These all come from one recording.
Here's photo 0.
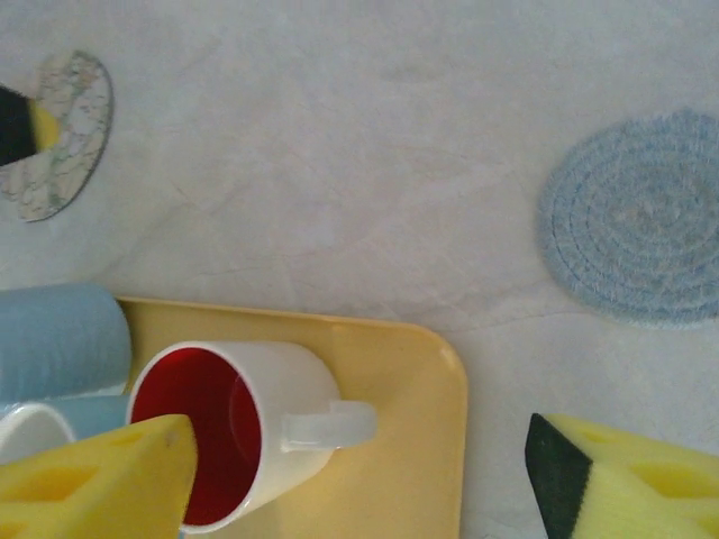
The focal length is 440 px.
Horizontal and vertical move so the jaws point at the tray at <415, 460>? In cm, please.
right 3.1, then down 12.2
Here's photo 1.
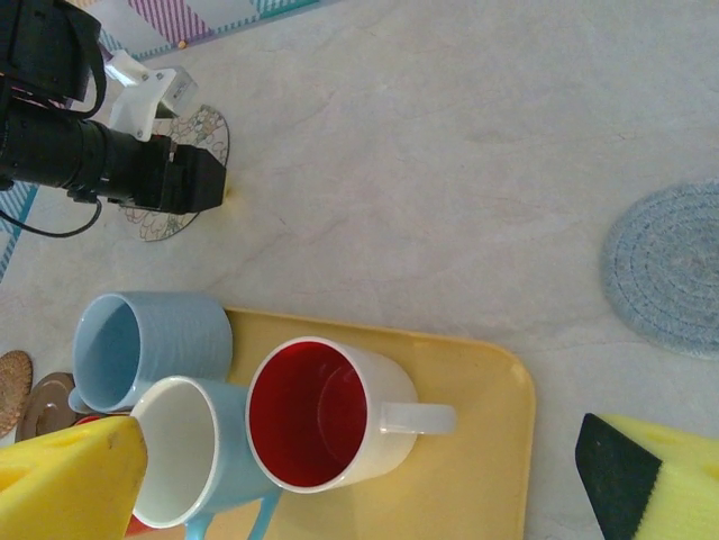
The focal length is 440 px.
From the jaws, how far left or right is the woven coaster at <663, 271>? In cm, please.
right 17.7
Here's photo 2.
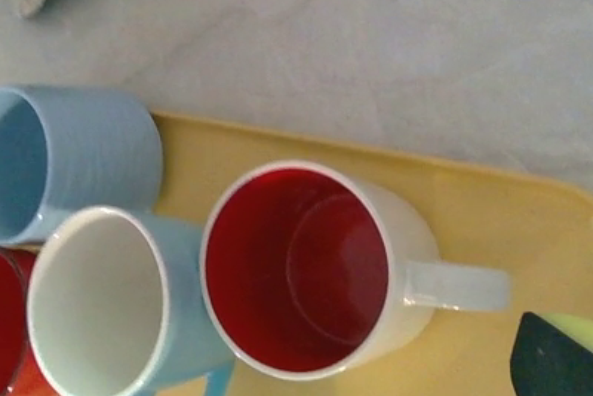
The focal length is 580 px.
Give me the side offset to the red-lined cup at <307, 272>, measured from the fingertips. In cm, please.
right 4.3
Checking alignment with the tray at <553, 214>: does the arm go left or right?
right
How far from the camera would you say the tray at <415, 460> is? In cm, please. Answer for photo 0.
23.4
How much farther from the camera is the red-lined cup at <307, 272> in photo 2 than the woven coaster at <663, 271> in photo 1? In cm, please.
4.5
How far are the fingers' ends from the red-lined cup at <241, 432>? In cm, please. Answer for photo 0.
20.4
